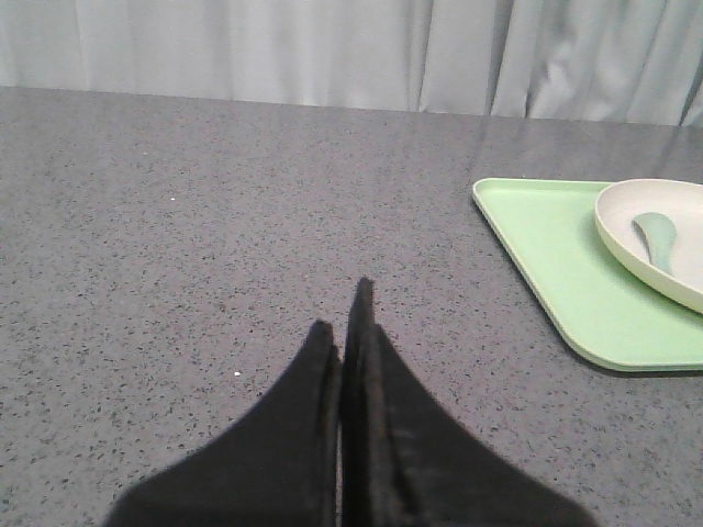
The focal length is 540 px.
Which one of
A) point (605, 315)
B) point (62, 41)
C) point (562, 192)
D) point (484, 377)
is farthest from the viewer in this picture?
point (62, 41)

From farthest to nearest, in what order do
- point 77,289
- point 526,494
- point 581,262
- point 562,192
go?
1. point 562,192
2. point 581,262
3. point 77,289
4. point 526,494

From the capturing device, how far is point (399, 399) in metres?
0.09

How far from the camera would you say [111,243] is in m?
0.42

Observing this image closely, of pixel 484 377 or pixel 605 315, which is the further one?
pixel 605 315

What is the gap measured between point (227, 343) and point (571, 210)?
379 mm

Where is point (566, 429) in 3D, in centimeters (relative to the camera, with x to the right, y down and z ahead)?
(12.4, 11.1, 31.5)

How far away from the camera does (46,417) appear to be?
287 millimetres

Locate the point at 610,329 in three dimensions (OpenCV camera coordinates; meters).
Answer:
(0.187, 0.066, 0.393)

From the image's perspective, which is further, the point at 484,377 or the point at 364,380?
the point at 484,377

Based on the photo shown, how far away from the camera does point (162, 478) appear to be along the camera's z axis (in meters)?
0.06

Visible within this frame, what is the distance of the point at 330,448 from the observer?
82 mm

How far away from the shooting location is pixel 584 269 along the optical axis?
459 millimetres

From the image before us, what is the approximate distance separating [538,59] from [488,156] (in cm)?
20.5

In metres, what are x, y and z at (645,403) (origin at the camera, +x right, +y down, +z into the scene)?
(0.183, 0.103, 0.339)

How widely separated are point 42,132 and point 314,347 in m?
0.59

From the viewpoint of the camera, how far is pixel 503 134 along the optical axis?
727mm

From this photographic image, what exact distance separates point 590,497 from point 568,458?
2.3 centimetres

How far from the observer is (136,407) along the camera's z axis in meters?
0.30

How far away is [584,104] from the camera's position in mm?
797

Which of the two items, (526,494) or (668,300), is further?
(668,300)

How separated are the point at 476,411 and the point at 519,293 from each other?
5.19 inches

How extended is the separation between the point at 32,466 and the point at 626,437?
31.9 cm
